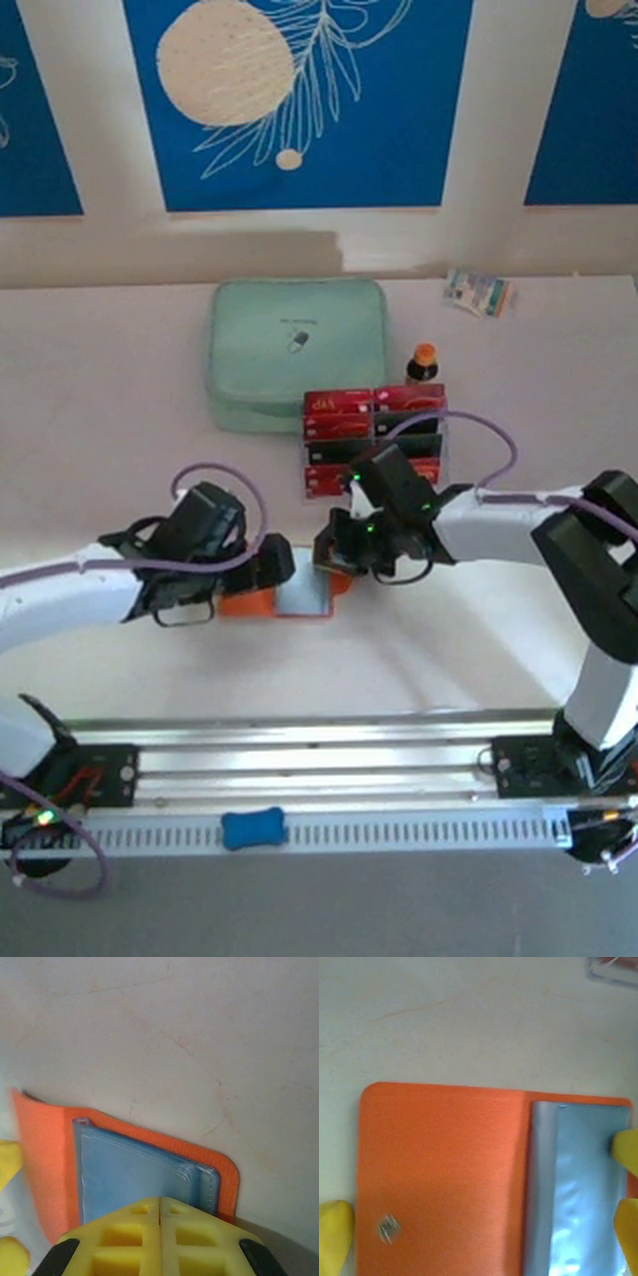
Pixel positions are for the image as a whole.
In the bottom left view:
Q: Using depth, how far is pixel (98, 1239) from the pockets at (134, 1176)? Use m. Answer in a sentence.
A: A string stretched from pixel (98, 1239) to the pockets at (134, 1176) would measure 0.037 m.
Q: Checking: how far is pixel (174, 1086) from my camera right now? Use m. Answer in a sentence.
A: The depth of pixel (174, 1086) is 0.086 m.
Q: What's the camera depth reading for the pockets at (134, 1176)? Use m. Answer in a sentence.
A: The pockets at (134, 1176) is at a depth of 0.101 m.
